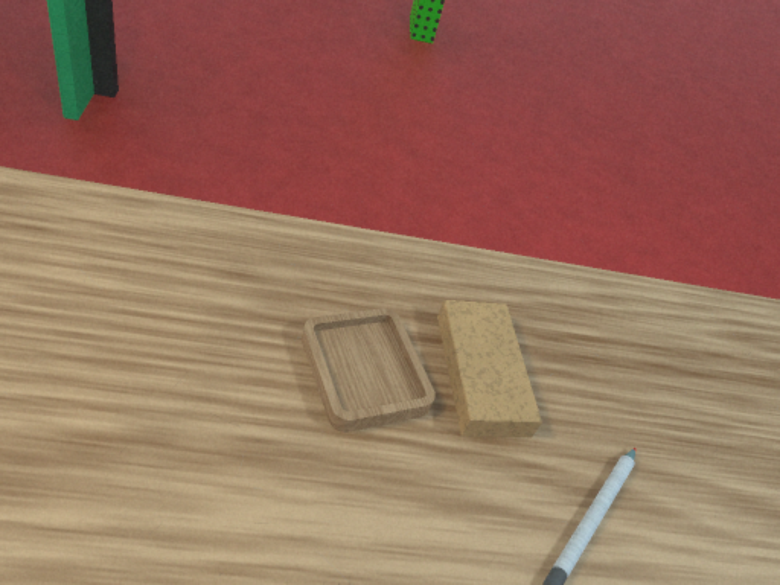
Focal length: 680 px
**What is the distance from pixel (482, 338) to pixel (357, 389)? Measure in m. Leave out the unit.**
0.101

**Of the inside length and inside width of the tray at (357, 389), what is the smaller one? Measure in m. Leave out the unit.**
0.060

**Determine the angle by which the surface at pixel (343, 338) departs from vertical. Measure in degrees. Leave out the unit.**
90

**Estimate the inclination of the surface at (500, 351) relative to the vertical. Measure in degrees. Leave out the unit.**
90

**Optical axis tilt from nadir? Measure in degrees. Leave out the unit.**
45

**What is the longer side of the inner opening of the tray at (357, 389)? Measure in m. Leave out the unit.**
0.074

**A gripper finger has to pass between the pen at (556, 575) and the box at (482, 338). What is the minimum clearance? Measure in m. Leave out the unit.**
0.054

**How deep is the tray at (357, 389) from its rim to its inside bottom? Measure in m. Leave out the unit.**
0.008

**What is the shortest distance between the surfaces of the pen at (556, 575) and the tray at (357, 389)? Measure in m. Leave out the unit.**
0.118

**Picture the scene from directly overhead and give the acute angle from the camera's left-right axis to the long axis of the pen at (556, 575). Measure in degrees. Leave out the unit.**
52

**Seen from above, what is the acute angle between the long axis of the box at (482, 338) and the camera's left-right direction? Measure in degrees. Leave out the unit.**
84

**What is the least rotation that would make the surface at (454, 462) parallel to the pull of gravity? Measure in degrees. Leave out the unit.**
90

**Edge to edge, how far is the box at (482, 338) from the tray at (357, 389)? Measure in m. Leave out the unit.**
0.018

